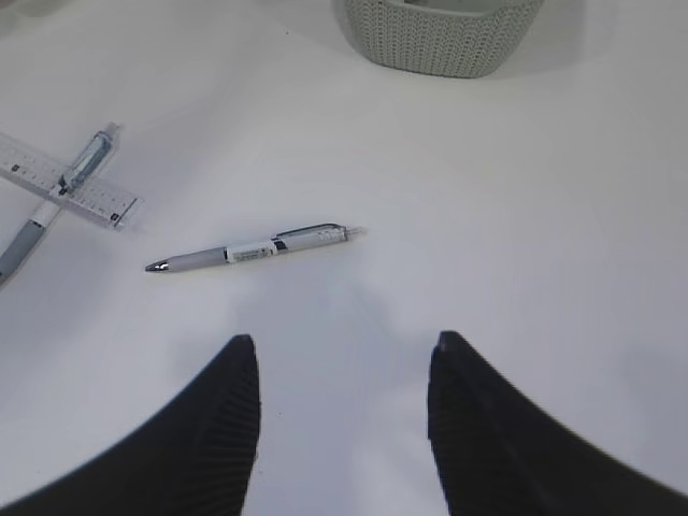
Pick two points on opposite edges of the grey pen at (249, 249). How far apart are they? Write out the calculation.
Actual size ≈ 14.7 cm
Edge pixels: (146, 270), (357, 228)
Size in pixels = √((357 - 146)² + (270 - 228)²) = 215 px
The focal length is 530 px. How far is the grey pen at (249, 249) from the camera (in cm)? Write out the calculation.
Distance from the camera = focal length × actual size / size in pixels = 530 × 14.7 / 215 = 36.2 cm
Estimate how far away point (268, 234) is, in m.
0.376
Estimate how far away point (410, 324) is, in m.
0.347
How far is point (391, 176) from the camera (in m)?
0.393
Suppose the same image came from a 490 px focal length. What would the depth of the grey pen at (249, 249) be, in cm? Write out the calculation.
Distance from the camera = focal length × actual size / size in pixels = 490 × 14.7 / 215 = 33.5 cm
